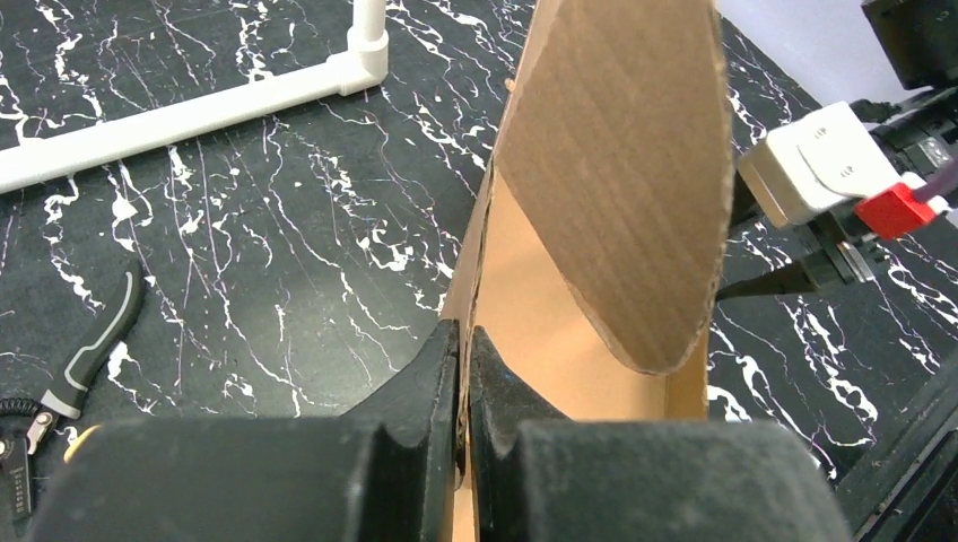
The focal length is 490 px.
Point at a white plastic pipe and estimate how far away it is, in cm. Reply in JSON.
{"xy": [41, 160], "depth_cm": 32.9}
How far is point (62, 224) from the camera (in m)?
0.34
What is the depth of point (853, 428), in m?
0.38
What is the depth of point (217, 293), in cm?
33.5
